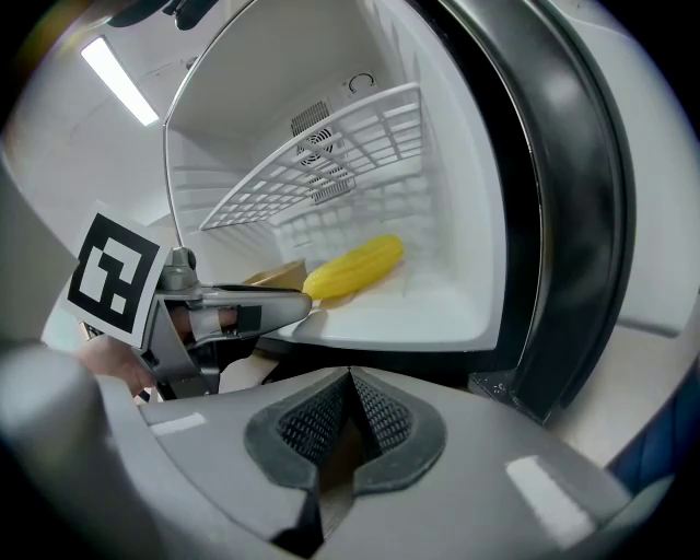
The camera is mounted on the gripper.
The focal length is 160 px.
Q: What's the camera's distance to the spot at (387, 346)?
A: Around 11.3cm
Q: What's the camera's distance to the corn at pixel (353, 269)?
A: Around 18.8cm
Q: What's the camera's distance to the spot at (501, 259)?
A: Around 6.5cm
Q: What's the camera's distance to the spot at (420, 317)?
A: Around 12.2cm
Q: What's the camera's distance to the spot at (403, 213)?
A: Around 26.3cm
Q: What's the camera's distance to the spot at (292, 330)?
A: Around 16.2cm
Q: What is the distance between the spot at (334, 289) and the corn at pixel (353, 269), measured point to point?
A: Around 3.2cm
